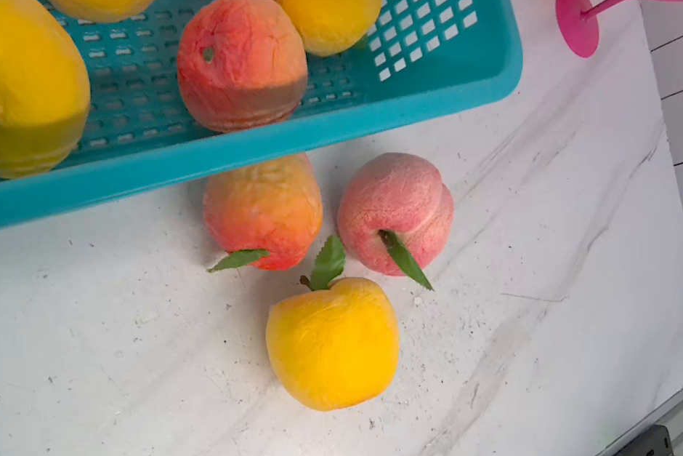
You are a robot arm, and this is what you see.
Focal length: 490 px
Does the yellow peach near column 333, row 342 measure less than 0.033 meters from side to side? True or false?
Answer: false
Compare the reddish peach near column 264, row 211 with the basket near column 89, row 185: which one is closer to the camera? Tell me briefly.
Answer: The basket sits closer.
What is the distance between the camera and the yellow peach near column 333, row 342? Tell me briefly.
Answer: Around 0.254 meters.
